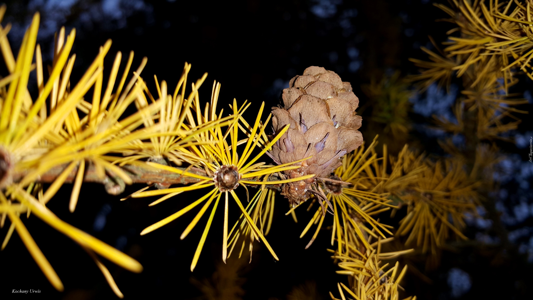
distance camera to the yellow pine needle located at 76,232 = 5.6 cm
